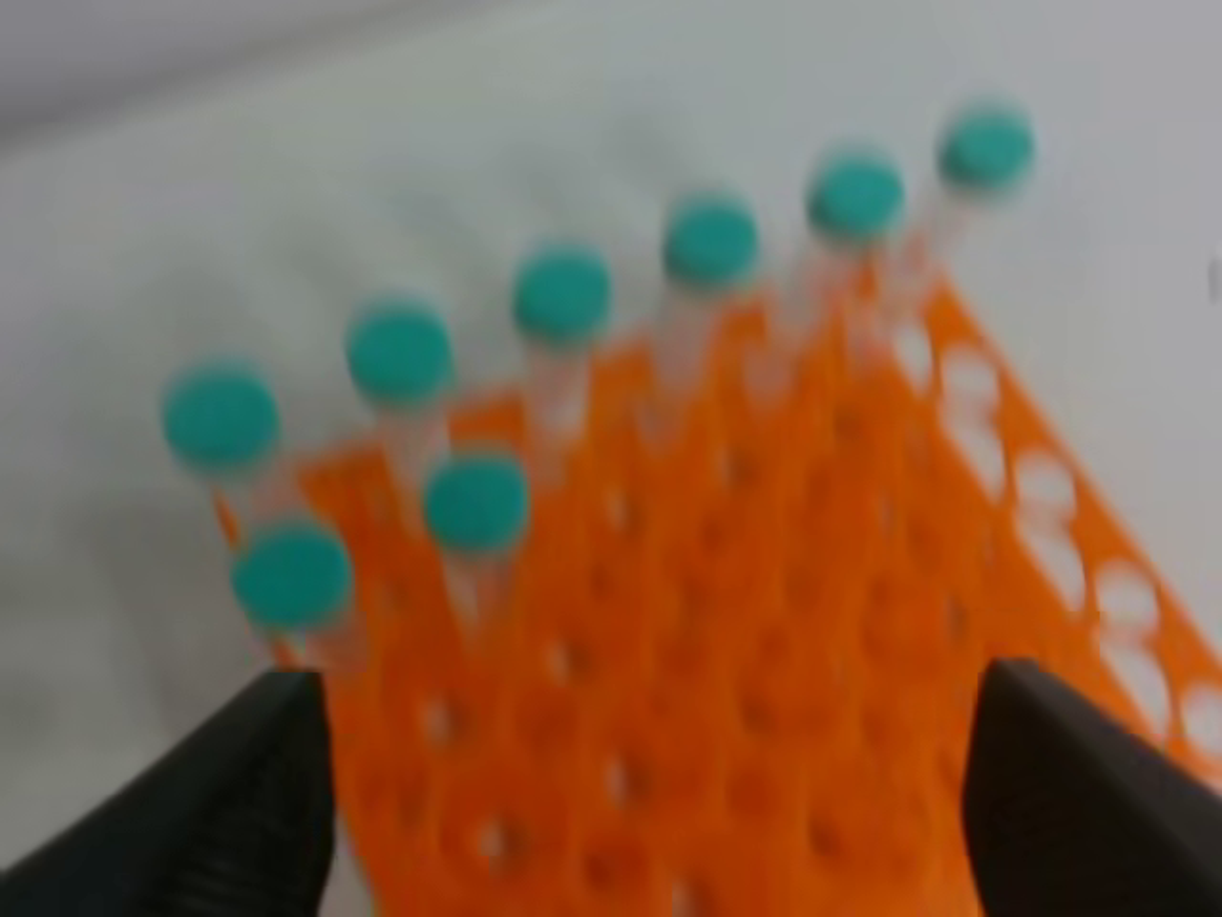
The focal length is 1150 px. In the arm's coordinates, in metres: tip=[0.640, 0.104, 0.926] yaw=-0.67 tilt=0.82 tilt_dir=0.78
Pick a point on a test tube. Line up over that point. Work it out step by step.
Test tube: pixel (478, 497)
Where the gripper would land: (540, 877)
Gap right in the picture ≈ -0.020 m
Gap up in the picture ≈ 0.073 m
Picture right, in the arm's axes = (cos(yaw), sin(yaw)) = (cos(-0.67), sin(-0.67)) = (0.784, -0.621)
Picture up, in the arm's axes = (-sin(yaw), cos(yaw)) = (0.621, 0.784)
Move = gap right × picture right + gap up × picture up = -0.020 × (0.784, -0.621) + 0.073 × (0.621, 0.784) = (0.030, 0.070) m
Goal = tip + move = (0.640, 0.104) + (0.030, 0.070) = (0.670, 0.174) m
Length of the move = √(0.030² + 0.070²) = 0.076 m
Lined up to begin with (within 0.02 m)? 0.076 ≥ 0.02, so no
